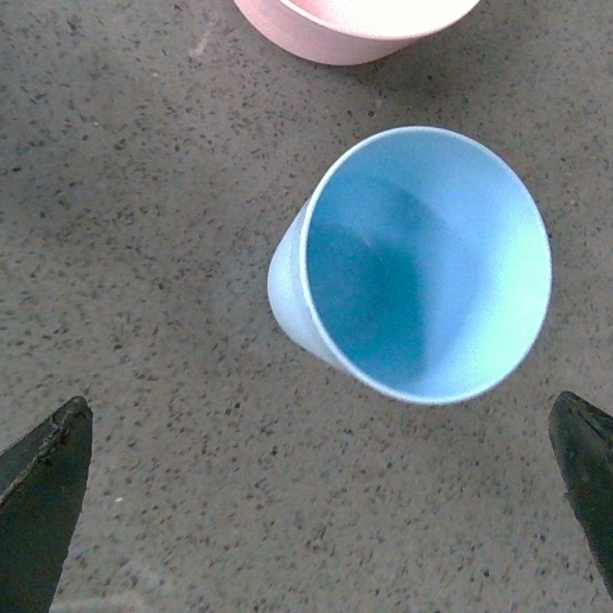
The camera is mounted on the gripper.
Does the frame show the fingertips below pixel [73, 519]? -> no
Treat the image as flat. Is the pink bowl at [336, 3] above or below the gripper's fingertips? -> above
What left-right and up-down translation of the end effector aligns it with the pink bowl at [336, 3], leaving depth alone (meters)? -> 0.02 to the right, 0.06 up
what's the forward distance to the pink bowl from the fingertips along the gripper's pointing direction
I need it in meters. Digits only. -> 0.20
